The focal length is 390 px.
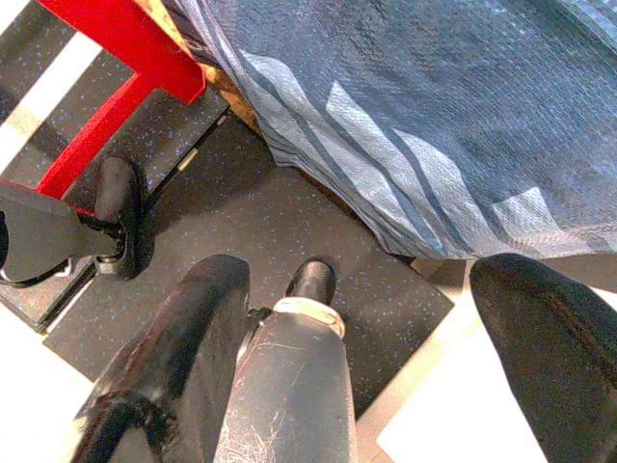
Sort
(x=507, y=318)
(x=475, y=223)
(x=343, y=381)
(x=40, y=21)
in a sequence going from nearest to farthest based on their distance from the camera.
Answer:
(x=507, y=318) < (x=343, y=381) < (x=475, y=223) < (x=40, y=21)

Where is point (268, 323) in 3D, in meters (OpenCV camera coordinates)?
(-0.025, 0.060, 0.243)

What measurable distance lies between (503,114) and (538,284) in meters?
0.130

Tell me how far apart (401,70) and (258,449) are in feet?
0.588

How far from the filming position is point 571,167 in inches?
7.04

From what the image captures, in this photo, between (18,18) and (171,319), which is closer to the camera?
(171,319)

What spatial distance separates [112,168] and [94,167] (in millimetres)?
40

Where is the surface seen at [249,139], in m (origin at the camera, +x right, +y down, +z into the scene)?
(-0.095, -0.141, 0.616)

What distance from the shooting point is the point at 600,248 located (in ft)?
0.829

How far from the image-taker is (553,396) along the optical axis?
0.238 feet

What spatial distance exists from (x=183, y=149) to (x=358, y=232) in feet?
1.015

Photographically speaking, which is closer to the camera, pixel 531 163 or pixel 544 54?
pixel 544 54

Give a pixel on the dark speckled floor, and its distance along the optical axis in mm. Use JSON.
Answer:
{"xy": [290, 232], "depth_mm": 626}

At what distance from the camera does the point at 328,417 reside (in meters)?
0.145

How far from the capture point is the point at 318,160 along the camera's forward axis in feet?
1.167

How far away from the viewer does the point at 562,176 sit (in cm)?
18.7

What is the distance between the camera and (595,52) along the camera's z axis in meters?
0.133

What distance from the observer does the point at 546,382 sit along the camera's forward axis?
0.075 meters
